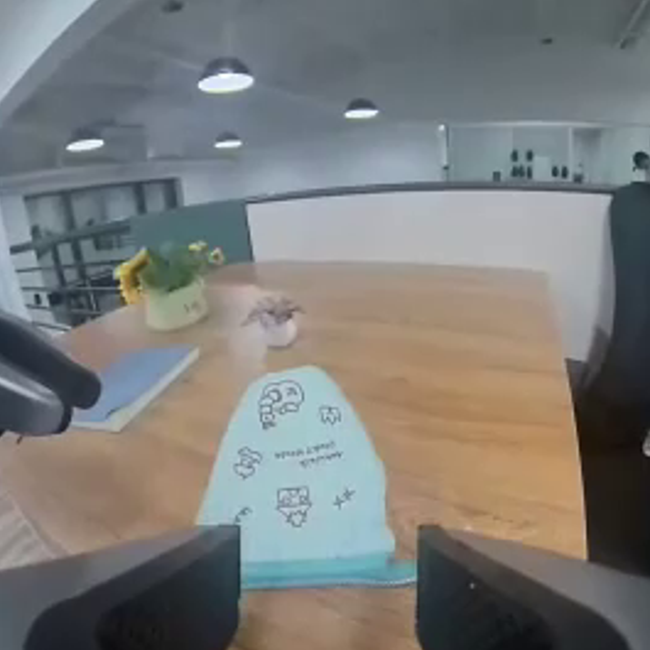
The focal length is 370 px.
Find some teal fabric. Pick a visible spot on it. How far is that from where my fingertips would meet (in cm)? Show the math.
Where the fingertips would meet: at (305, 518), depth ≈ 10.7 cm
Teal fabric: at (295, 472), depth ≈ 25.9 cm
Ahead = object depth - fingertip depth = 25.9 - 10.7 = 15.2 cm
Right of the fingertips ≈ -1.7 cm
Down from the fingertips ≈ 4.0 cm
Distance = √(ahead² + right² + down²) = √(15.2² + (-1.7)² + 4.0²) = 15.8 cm
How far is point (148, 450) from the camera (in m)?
0.362
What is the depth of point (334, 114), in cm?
533.6
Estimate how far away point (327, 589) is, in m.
0.211
